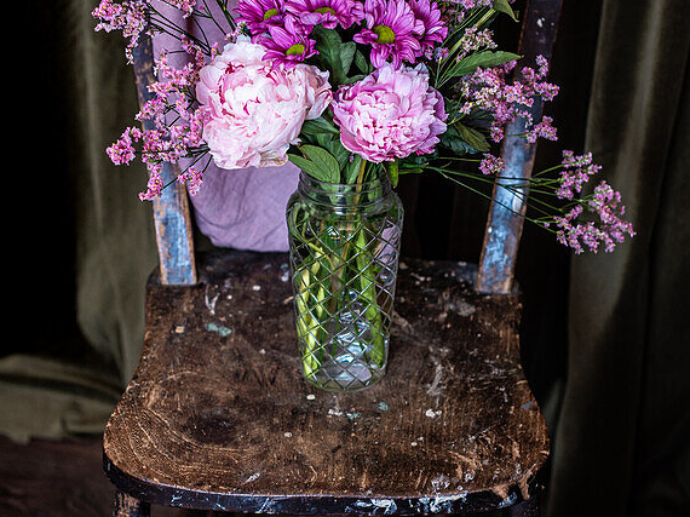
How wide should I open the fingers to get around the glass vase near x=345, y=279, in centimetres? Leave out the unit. 9.0
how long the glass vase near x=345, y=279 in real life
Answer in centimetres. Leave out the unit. 17.7
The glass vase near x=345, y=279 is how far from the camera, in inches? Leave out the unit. 59.4
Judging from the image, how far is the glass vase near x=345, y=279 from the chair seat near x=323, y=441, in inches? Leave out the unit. 5.5
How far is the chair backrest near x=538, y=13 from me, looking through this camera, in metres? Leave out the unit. 1.603
